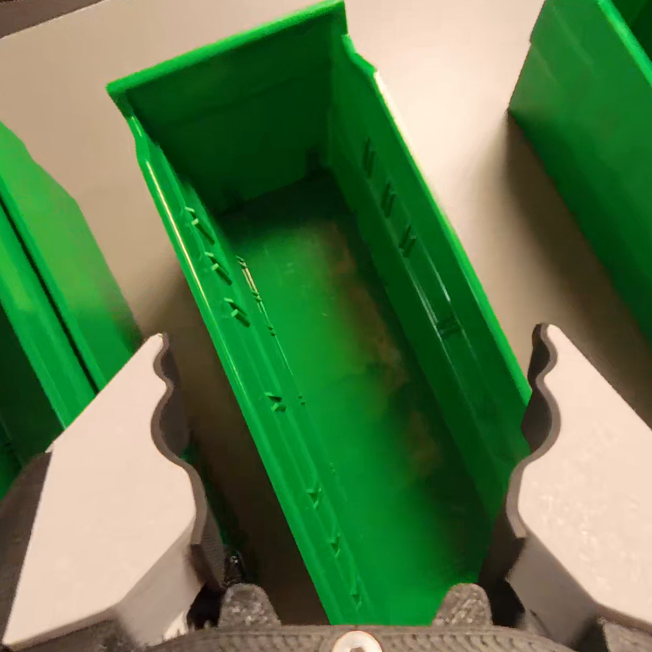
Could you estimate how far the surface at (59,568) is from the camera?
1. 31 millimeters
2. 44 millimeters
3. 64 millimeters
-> 3
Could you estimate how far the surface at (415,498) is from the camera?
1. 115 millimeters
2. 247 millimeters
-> 2
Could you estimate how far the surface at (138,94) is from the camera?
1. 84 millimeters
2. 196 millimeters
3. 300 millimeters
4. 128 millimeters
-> 2
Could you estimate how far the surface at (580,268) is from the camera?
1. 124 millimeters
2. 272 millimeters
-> 2
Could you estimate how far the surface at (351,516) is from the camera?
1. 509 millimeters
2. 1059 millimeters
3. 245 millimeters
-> 3
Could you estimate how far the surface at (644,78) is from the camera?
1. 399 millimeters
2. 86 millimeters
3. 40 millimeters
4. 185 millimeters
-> 4
